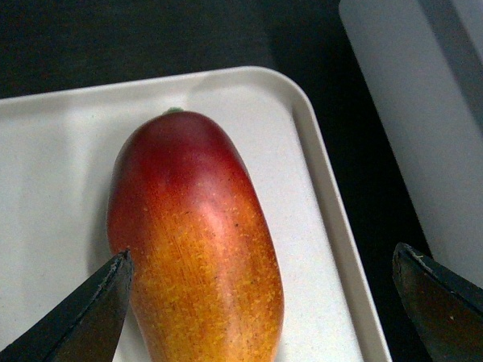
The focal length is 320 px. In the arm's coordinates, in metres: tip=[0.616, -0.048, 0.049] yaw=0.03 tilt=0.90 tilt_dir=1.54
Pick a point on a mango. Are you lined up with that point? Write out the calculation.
Mango: pixel (197, 248)
Going straight down, the gripper lands at: (257, 259)
Offset right in the picture ≈ -0.021 m
Offset up in the picture ≈ 0.004 m
Picture right, in the arm's axes = (cos(yaw), sin(yaw)) = (cos(0.03), sin(0.03)) = (1.000, 0.030)
Picture up, in the arm's axes = (-sin(yaw), cos(yaw)) = (-0.030, 1.000)
Move = offset right × picture right + offset up × picture up = -0.021 × (1.000, 0.030) + 0.004 × (-0.030, 1.000) = (-0.021, 0.003) m
Goal = tip + move = (0.616, -0.048) + (-0.021, 0.003) = (0.595, -0.045) m
Distance to move = √((-0.021)² + 0.003²) = 0.021 m
Lined up (within 0.02 m)? 0.021 ≥ 0.02, so no
